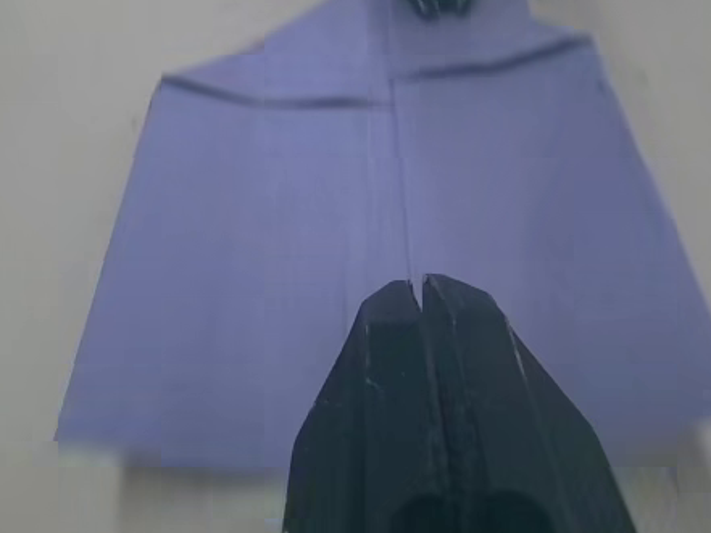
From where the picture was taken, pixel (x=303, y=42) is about 134 millimeters away.
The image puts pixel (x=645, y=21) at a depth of 136 millimeters.
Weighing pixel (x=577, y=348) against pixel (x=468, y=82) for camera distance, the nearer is pixel (x=577, y=348).
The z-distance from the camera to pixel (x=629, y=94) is 125 millimeters.
